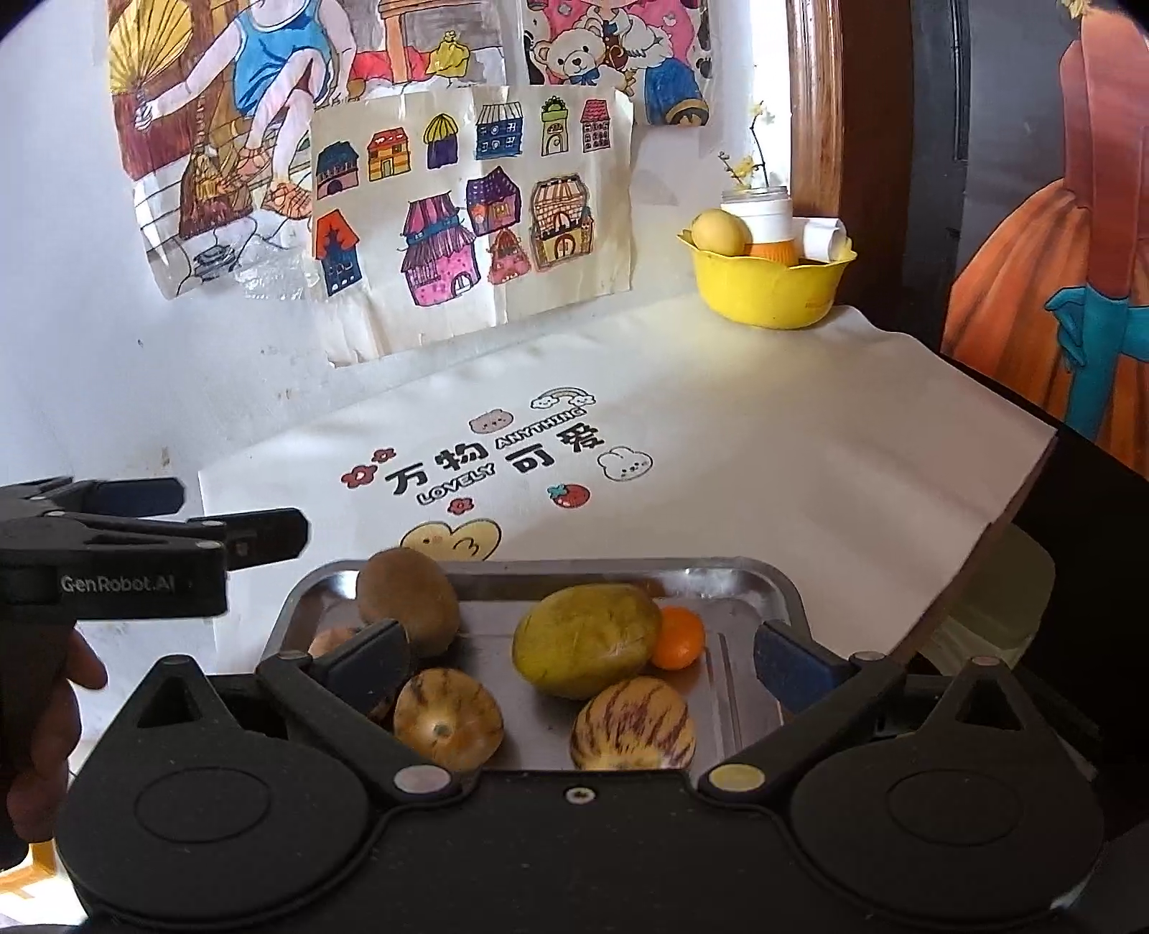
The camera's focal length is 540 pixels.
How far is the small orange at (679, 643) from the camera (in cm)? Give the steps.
True size ≈ 3.2 cm
Endpoints: (675, 671), (685, 608)
Size in pixels = √((685 - 675)² + (671 - 608)²) = 64 px
Distance = focal length × true size / size in pixels = 540 × 3.2 / 64 = 27.0 cm
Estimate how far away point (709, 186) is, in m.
0.609
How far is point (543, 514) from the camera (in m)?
0.376
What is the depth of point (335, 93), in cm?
34.3
